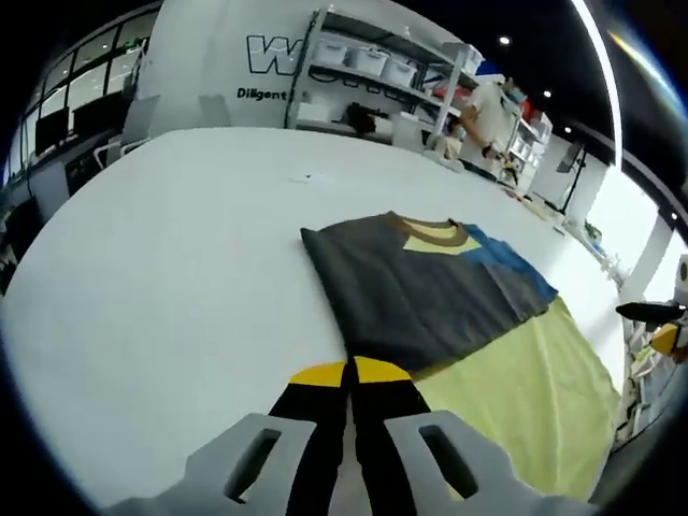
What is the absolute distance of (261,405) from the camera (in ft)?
0.299

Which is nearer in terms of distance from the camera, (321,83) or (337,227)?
(337,227)

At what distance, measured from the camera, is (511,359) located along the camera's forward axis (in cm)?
14.3

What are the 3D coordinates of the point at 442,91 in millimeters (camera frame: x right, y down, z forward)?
(1116, -1975, 2023)

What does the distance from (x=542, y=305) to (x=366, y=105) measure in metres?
2.753

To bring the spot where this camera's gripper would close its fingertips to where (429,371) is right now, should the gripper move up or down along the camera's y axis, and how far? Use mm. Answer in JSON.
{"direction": "down", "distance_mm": 23}

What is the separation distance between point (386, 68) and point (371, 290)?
229.4 centimetres

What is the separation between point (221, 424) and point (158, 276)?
12.1cm

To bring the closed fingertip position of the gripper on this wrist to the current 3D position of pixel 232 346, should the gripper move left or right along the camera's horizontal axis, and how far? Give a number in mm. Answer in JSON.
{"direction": "left", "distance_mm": 65}

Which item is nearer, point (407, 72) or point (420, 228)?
point (420, 228)

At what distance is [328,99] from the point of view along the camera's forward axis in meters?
2.063

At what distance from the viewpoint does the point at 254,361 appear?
110mm

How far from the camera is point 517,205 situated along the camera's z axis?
0.825 metres

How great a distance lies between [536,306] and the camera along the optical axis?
21.0 centimetres

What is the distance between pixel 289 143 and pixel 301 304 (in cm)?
53.8

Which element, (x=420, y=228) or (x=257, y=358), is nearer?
(x=257, y=358)

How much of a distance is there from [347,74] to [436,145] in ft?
4.017

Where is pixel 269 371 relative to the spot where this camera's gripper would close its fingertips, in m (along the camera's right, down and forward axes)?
(-0.041, 0.012, -0.016)

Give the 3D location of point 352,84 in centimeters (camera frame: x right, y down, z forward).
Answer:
(3.5, -194.7, 202.9)

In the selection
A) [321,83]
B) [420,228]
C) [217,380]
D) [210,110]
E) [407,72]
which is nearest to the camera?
[217,380]

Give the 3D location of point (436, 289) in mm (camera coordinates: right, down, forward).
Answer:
(78, 29, 190)

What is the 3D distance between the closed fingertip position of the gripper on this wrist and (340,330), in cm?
1.8

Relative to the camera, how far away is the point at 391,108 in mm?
2371

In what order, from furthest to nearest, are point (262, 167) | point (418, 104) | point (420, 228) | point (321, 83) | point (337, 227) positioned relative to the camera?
point (418, 104)
point (321, 83)
point (262, 167)
point (420, 228)
point (337, 227)

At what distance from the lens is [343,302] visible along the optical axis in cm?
15.4

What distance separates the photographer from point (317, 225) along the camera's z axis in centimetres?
23.9

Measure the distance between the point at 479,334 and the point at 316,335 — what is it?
13.1cm
